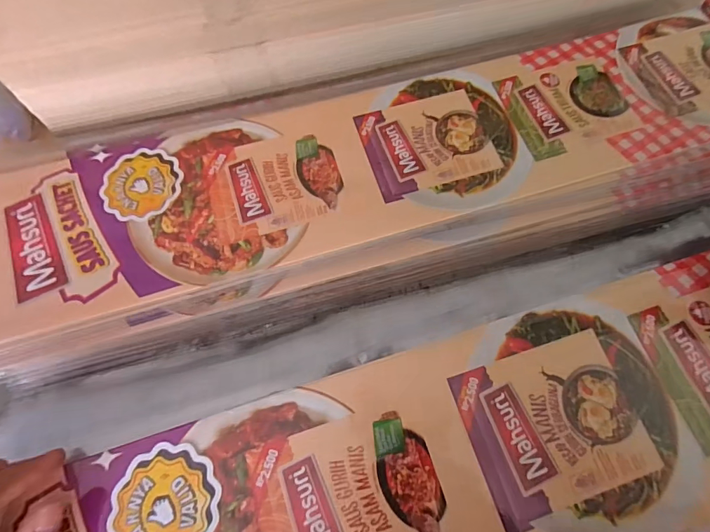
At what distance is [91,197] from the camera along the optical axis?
0.293m

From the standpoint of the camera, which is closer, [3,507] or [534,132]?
[3,507]

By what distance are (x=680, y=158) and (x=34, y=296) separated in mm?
428

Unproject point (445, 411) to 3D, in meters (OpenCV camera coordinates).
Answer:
(0.048, 0.076, 0.217)

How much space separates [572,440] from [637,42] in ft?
1.029

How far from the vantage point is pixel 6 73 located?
0.943ft

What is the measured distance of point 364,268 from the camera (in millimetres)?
281

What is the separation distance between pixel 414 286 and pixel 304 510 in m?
0.157

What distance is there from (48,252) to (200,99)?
15.2cm

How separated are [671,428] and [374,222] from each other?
7.87 inches

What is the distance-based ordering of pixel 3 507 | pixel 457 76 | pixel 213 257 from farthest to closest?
1. pixel 457 76
2. pixel 213 257
3. pixel 3 507

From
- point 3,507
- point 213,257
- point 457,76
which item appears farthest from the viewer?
point 457,76

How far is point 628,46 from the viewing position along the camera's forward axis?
1.069 ft

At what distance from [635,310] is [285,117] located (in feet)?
0.868

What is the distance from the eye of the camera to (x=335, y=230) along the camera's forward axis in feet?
0.912

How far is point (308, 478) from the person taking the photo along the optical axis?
0.210 m

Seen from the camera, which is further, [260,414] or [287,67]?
[287,67]

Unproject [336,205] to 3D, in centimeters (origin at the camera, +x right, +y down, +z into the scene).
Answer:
(-1.1, -4.0, 28.3)

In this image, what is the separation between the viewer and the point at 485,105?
0.310 m

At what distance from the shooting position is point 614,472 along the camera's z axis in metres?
0.201

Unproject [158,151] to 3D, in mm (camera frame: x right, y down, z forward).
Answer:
(-136, -81, 306)

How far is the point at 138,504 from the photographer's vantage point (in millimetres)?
211

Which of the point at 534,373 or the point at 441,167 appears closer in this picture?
the point at 534,373
